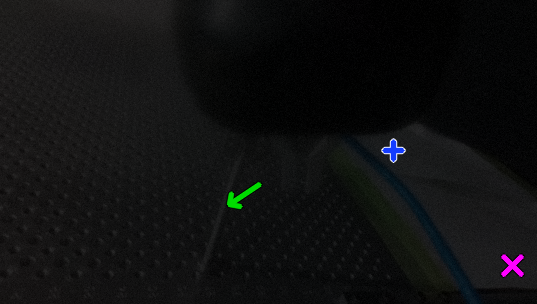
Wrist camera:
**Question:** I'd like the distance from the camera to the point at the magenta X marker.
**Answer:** 45.2 cm

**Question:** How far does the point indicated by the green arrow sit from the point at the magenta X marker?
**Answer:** 37.1 cm

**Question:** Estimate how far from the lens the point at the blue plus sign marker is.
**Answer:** 66.5 cm

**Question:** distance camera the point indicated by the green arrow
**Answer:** 27.0 cm

